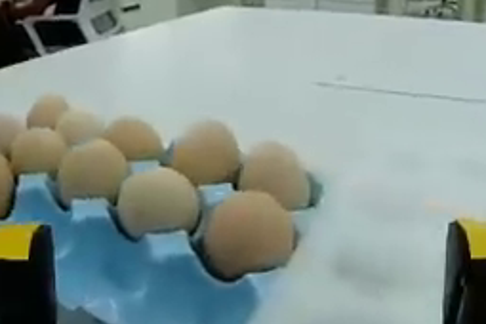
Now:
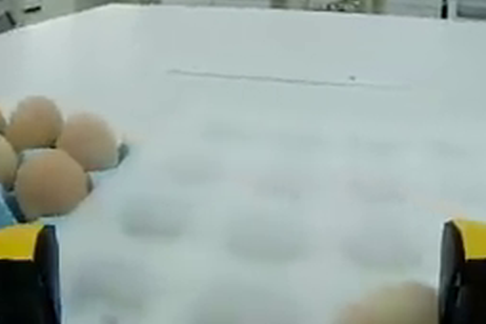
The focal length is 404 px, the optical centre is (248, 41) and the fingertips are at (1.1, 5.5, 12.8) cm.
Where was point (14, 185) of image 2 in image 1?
[197, 230]
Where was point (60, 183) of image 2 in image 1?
[256, 229]
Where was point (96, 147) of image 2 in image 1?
[284, 183]
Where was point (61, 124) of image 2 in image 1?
[240, 155]
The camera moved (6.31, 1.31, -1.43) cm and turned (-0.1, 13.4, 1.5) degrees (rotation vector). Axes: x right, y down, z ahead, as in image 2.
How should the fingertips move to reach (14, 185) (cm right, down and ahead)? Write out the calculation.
Match in image 1: (197, 230)
Lens distortion: too large to triangulate
Estimated depth ≈ 17.5 cm
Right of the camera ≈ -12.2 cm
Down from the camera ≈ 7.5 cm
From the fingertips = (right, down, depth) − fingertips = (-12.2, 7.5, 17.5) − (1.1, 5.5, 12.8) = (-13.3, 2.0, 4.7) cm
Would the fingertips close on that exact spot? no
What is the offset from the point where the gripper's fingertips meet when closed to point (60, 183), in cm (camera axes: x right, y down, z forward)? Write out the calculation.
Match in image 1: (256, 229)
Lens distortion: too large to triangulate
Estimated depth ≈ 17.3 cm
Right of the camera ≈ -9.2 cm
Down from the camera ≈ 7.0 cm
From the fingertips = (right, down, depth) − fingertips = (-9.2, 7.0, 17.3) − (1.1, 5.5, 12.8) = (-10.3, 1.5, 4.5) cm
Would the fingertips close on that exact spot? no
